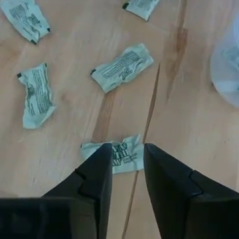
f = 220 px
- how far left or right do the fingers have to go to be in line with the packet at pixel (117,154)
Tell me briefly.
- About 0.6cm left, I think.
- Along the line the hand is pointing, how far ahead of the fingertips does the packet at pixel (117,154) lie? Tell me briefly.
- The packet at pixel (117,154) is 6.2cm ahead.
